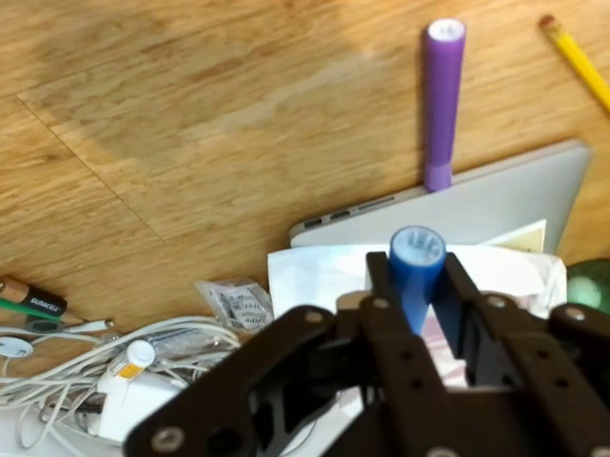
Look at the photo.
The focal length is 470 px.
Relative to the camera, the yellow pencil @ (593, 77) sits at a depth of 10.2 in.
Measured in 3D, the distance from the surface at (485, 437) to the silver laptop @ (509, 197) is 10.9 in.
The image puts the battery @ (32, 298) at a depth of 13.2 in.
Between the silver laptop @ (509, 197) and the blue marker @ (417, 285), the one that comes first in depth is the blue marker.
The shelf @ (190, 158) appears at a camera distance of 10.5 in.
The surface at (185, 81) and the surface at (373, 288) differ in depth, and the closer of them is the surface at (373, 288).
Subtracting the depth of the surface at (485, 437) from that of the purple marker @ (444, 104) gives 6.4 in.
